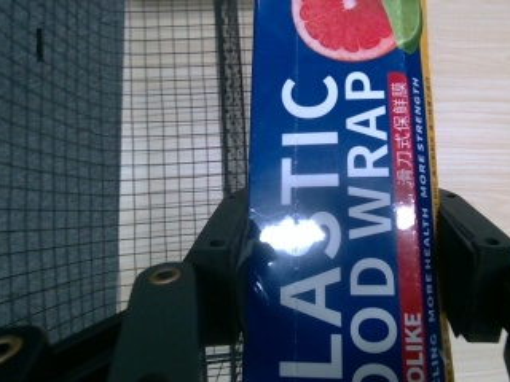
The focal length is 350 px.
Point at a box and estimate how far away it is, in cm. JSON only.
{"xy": [345, 322], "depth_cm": 7.9}
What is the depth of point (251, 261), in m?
0.084
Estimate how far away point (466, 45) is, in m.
0.378
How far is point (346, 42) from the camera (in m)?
0.092
